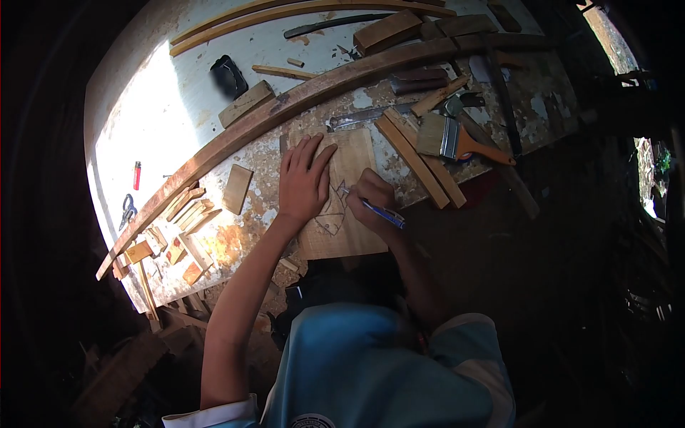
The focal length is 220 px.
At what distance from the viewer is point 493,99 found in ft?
1.092

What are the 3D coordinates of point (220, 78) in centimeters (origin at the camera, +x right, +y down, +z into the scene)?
(-27.6, -31.2, 34.7)

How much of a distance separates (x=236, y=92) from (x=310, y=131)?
0.200 metres

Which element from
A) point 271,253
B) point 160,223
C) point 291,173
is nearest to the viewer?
point 271,253

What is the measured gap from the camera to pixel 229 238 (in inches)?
17.06

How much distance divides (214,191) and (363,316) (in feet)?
1.285

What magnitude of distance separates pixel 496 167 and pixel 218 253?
0.635m

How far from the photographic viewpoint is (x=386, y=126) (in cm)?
34.1

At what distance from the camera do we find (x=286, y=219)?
1.116 ft

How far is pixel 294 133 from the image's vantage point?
1.158ft

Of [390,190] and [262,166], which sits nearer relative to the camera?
[390,190]

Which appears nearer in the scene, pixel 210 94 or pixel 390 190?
pixel 390 190

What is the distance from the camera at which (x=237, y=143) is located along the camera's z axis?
0.348m

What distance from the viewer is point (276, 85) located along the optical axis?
1.174 ft

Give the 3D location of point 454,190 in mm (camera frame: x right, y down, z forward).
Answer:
(192, -55, 356)

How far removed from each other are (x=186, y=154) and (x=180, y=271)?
1.061 feet

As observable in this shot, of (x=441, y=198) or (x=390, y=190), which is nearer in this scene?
(x=390, y=190)

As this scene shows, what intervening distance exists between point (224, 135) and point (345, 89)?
0.757ft

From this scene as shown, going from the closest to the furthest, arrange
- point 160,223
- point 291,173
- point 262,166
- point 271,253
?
point 271,253 < point 291,173 < point 262,166 < point 160,223

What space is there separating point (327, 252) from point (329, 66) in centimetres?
35.6

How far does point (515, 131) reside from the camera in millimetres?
334

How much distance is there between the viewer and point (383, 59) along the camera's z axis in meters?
0.289

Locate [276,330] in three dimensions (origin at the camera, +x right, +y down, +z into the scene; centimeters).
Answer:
(-14.7, 23.2, 40.5)
